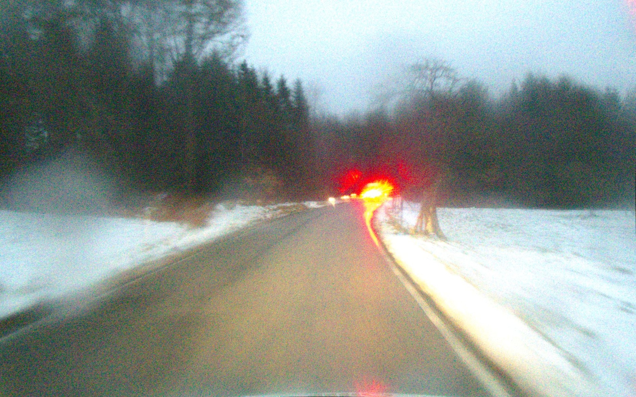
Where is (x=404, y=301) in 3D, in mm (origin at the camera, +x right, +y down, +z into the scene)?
(1203, 1498, 7876)

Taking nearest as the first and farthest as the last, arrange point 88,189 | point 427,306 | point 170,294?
1. point 427,306
2. point 170,294
3. point 88,189

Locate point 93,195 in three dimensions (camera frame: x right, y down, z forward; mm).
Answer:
(-19897, 20, 46244)

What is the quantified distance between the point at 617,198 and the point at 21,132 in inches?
2678

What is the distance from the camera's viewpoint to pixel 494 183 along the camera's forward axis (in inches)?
2796

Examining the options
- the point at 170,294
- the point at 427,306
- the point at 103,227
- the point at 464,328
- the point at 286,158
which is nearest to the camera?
the point at 464,328

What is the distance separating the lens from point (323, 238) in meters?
18.5

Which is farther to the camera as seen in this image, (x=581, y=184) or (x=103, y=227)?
(x=581, y=184)

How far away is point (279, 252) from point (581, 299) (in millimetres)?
7350

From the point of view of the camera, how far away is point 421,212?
844 inches

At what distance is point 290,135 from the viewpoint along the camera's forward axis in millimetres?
76440

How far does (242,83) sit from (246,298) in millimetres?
70690

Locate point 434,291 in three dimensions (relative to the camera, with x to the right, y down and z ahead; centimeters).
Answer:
(184, 152, 889)

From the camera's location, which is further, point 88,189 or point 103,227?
point 88,189

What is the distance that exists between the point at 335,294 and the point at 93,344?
3.73 m

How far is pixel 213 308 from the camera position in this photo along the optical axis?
741 centimetres

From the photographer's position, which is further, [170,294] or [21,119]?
[21,119]

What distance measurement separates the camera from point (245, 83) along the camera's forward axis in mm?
76460

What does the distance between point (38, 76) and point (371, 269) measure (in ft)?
99.5

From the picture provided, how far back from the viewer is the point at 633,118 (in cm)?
7781

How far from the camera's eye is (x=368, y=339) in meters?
5.86

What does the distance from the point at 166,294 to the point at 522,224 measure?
86.1 feet

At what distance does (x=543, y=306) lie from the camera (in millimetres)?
8541
